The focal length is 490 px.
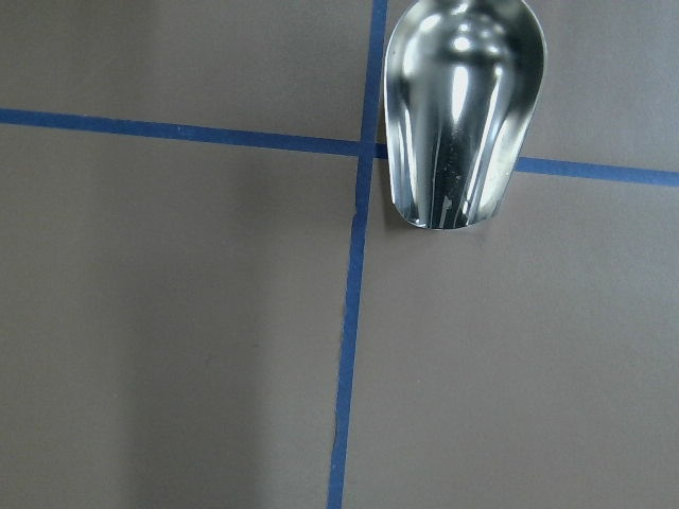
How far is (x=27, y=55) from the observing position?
0.321 meters

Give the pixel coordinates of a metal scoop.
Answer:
[462,105]

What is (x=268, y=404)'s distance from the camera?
32.9 centimetres

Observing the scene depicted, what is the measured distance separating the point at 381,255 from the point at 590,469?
0.208m

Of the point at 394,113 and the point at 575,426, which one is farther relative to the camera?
the point at 575,426

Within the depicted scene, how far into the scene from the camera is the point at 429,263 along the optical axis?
33.1cm

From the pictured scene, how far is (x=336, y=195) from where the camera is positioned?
0.329m

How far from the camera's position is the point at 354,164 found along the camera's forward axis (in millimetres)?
329

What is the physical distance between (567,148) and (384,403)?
0.213 metres

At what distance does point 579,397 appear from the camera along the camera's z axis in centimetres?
33.7

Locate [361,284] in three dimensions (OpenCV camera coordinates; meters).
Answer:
(0.014, 0.021, 0.330)

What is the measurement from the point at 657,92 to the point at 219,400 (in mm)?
365

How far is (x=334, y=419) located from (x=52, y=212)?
0.761 feet

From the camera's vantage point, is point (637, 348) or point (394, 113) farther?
point (637, 348)

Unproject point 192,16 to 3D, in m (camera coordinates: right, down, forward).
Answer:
(-0.098, -0.157, 0.325)

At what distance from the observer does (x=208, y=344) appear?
32.7 centimetres

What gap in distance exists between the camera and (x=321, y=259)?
32.9 cm
